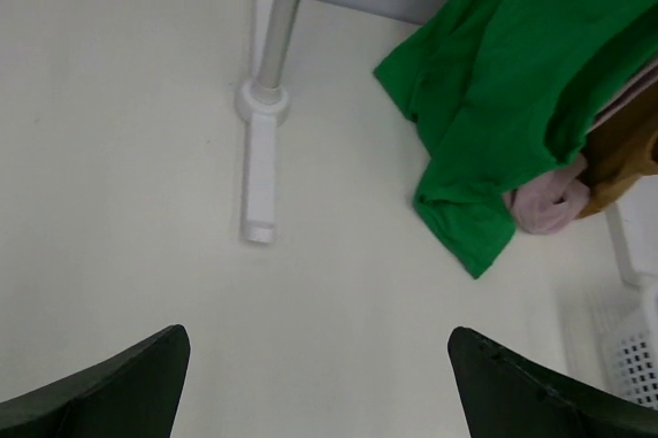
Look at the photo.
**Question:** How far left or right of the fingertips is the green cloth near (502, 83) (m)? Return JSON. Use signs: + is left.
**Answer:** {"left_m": -0.180}

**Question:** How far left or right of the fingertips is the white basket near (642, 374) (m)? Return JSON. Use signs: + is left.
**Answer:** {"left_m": -0.314}

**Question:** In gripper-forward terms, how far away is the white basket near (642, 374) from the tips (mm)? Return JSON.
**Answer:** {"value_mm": 135}

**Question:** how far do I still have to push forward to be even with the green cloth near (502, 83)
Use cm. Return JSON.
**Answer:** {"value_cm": 37.4}

